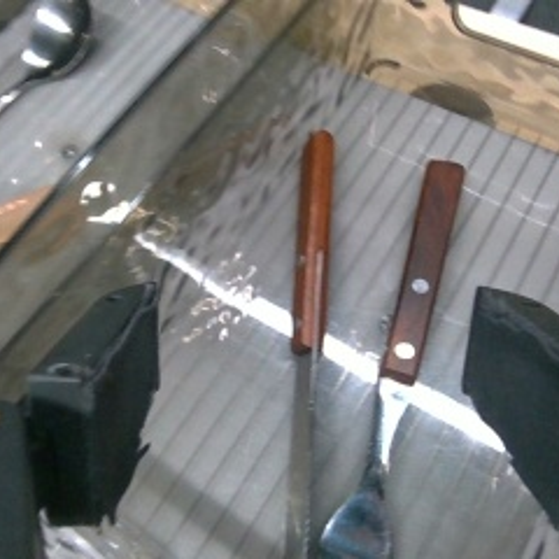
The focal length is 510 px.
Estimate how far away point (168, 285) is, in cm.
18.9
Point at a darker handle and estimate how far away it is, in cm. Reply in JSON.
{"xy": [446, 173], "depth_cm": 21.2}
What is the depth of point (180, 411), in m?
0.190
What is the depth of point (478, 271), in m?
0.205
